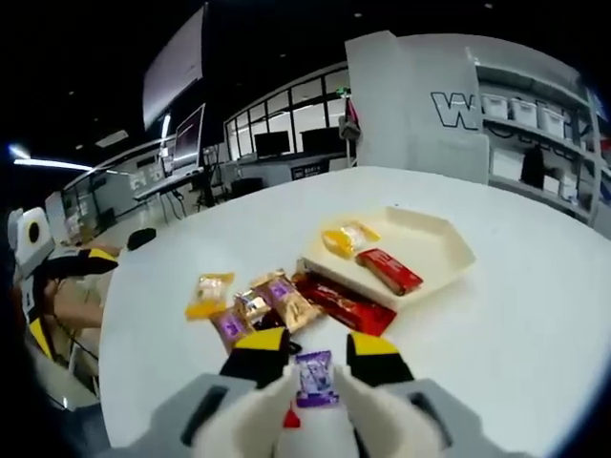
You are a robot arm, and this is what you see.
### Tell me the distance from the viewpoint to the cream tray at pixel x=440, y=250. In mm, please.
The depth is 235 millimetres.

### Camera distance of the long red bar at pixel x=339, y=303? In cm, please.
Estimated at 16.9 centimetres.

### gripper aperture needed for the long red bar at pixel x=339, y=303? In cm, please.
2.9 centimetres wide.

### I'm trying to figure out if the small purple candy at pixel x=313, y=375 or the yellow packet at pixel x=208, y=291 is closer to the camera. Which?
It's the small purple candy.

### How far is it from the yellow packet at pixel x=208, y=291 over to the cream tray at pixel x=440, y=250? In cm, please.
Around 29.3 centimetres, point to point.

